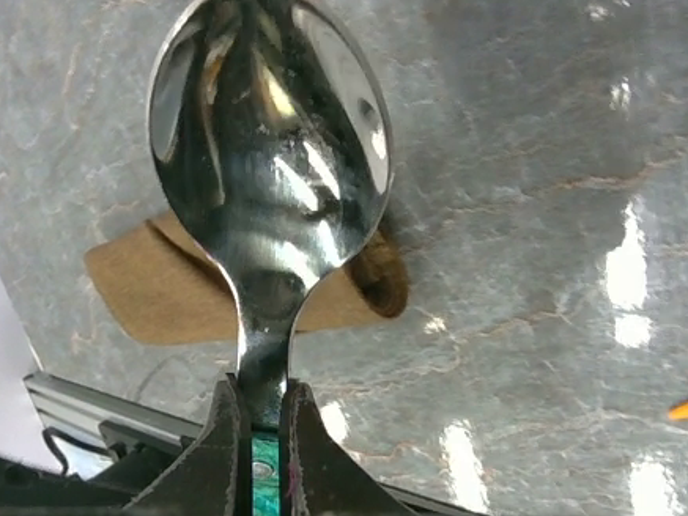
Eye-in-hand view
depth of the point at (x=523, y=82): 9 inches
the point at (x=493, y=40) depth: 9 inches
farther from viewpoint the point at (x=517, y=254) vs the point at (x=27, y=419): The point at (x=27, y=419)
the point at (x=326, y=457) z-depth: 4 inches
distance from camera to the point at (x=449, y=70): 9 inches
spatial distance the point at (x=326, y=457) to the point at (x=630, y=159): 6 inches
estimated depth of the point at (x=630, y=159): 8 inches
